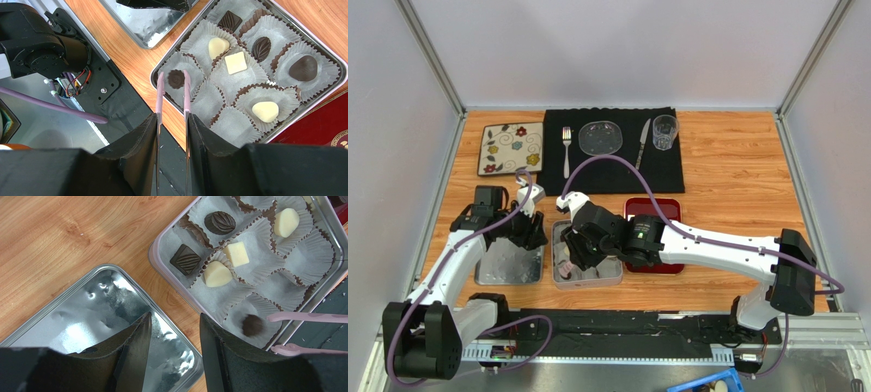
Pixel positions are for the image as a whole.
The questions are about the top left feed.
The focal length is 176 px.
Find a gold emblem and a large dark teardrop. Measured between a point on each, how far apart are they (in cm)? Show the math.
Gold emblem: at (338, 137), depth ≈ 25.1 cm
Large dark teardrop: at (304, 67), depth ≈ 23.3 cm
Offset in the image plane ≈ 11.5 cm
Depth offset = 25.1 − 23.3 = 1.8 cm
Straight-line distance = √(offset in the image plane² + depth offset²) = √(11.5² + 1.8²) = 11.6 cm
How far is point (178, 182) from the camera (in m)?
0.329
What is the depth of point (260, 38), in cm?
24.7
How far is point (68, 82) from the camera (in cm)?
36.8
